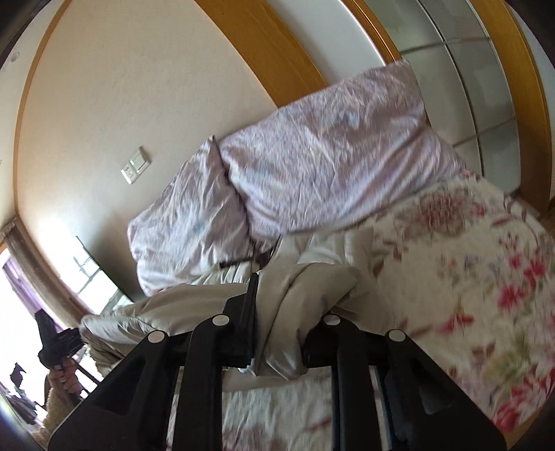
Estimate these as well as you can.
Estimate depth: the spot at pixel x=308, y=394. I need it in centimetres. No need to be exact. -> 18 centimetres
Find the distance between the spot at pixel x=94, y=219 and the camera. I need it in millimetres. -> 919 millimetres
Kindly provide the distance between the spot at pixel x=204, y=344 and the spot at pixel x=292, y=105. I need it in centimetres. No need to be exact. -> 52 centimetres
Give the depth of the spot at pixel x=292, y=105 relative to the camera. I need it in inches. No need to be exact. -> 18 inches
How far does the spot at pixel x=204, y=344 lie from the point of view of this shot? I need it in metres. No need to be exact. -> 0.06 metres
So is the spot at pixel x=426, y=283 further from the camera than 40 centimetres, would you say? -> no
